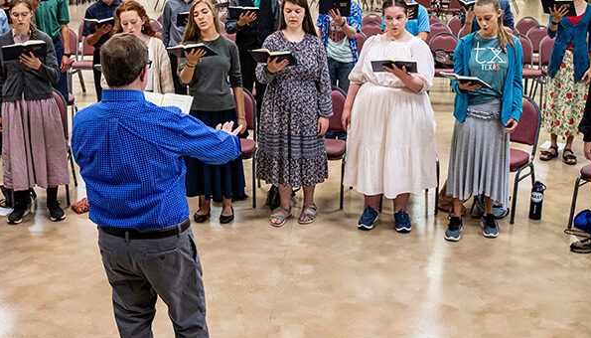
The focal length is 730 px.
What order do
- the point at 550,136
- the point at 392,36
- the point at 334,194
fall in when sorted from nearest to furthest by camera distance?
the point at 392,36 < the point at 334,194 < the point at 550,136

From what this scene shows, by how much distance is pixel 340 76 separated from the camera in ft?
23.0

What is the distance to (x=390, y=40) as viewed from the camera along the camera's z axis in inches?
198

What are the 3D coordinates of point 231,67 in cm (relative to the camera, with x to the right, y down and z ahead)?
(-45, -72, 513)

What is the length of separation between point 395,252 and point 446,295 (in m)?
0.66

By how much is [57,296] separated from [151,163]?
6.40 feet

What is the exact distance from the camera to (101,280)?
15.0ft

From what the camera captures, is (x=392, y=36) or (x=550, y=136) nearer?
(x=392, y=36)

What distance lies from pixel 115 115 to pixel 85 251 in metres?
2.50

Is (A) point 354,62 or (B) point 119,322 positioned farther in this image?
(A) point 354,62

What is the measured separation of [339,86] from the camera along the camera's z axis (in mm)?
7009

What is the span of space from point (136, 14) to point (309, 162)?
1.60m

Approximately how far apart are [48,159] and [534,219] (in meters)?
3.66

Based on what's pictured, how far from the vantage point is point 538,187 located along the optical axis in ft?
18.5

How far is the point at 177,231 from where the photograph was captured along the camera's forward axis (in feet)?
9.64

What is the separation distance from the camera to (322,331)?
13.3 ft

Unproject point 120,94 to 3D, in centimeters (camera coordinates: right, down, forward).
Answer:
(-67, -28, 279)

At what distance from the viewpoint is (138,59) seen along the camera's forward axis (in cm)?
279

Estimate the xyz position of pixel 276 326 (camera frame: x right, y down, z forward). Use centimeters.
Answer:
(-11, 87, 410)

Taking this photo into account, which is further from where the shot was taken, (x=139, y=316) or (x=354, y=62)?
(x=354, y=62)

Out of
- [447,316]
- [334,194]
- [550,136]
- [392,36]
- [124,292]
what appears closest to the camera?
[124,292]

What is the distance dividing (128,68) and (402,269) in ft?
8.66

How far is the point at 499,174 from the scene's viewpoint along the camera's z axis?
5.07 m
